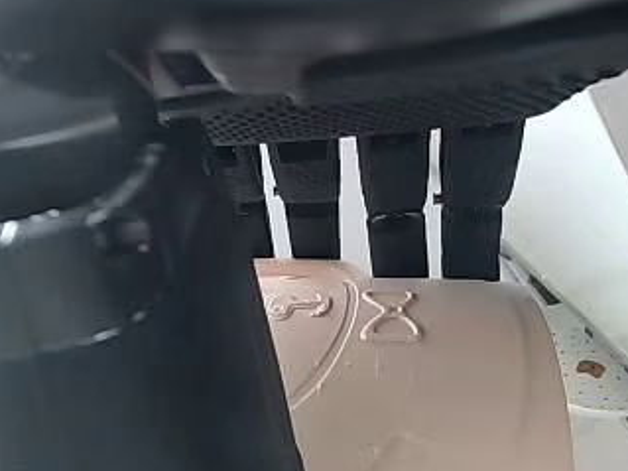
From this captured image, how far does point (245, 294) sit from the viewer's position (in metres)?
0.071

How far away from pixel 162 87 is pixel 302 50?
1.8cm

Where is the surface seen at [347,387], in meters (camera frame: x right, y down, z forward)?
(0.006, 0.027, 0.100)

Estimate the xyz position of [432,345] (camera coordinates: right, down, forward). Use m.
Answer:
(0.021, 0.020, 0.105)

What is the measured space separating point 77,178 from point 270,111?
1.16 inches

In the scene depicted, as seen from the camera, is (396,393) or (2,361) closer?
(2,361)

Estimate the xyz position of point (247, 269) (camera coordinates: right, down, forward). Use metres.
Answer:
(-0.008, 0.004, 0.071)

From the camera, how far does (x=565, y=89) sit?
0.073m

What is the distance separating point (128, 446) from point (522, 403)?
0.068 m

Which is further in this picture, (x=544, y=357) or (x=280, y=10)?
(x=544, y=357)

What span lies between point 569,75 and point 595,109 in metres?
0.188

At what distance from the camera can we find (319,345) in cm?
10.5

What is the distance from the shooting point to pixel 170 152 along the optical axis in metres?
0.062

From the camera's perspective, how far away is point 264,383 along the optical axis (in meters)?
0.074

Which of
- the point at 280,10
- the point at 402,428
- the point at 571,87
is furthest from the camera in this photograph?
the point at 402,428

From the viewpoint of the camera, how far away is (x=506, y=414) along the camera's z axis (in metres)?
0.100

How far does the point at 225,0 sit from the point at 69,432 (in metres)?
0.047

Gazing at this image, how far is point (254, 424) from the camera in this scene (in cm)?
7.2

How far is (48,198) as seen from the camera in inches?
2.44

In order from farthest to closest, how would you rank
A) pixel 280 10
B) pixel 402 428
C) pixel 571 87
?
pixel 402 428 → pixel 571 87 → pixel 280 10

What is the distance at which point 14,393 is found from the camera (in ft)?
0.200

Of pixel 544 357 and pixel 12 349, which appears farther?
pixel 544 357

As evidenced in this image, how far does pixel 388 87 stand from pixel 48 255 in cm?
3.7
